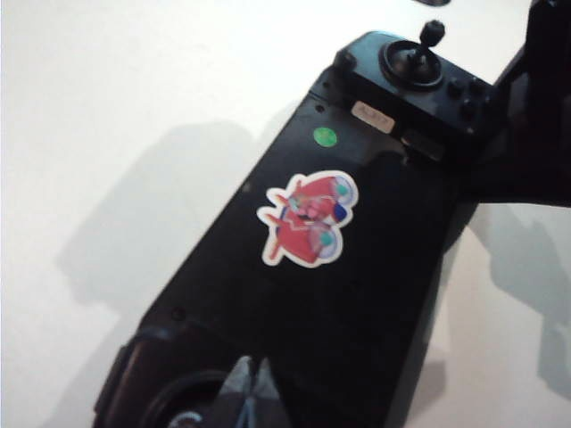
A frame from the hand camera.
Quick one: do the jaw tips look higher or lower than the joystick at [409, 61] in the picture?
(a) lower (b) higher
(a) lower
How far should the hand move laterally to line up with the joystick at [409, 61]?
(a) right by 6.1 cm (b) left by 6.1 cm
(a) right by 6.1 cm
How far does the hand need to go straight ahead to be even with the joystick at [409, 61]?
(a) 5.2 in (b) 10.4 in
(a) 5.2 in
